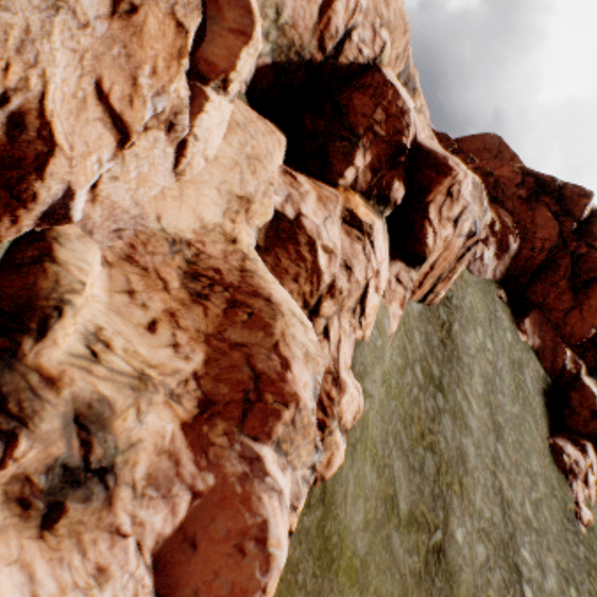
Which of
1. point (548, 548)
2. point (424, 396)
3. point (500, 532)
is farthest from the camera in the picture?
point (548, 548)

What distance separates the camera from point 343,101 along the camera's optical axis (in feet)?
66.6

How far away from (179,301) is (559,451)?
35157mm

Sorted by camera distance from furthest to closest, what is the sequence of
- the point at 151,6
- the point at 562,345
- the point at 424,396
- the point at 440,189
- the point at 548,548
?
the point at 562,345 → the point at 548,548 → the point at 424,396 → the point at 440,189 → the point at 151,6

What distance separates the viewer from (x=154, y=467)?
382 inches

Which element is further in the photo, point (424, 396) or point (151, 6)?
point (424, 396)

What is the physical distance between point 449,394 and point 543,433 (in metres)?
15.8

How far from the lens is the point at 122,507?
30.0 feet

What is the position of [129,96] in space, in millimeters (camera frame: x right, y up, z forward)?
(-2151, 2672, 7671)

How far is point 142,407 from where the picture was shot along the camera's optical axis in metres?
9.61

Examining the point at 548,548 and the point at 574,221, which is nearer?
the point at 548,548

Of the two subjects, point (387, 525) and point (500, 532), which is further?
point (500, 532)

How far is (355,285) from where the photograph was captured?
17951mm

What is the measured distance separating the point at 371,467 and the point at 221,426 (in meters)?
10.1

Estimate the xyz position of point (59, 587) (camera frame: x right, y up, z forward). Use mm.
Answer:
(-3111, -3833, 8259)

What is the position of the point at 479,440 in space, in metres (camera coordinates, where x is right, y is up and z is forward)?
(9.27, -7.15, 27.91)

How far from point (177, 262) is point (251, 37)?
4.92m

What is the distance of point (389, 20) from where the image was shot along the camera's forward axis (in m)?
22.8

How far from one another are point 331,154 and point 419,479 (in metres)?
13.0

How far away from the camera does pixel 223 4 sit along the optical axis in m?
11.6

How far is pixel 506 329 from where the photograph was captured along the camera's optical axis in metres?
38.1

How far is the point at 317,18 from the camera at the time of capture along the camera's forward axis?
1946 cm

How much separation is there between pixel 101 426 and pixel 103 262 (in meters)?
3.29
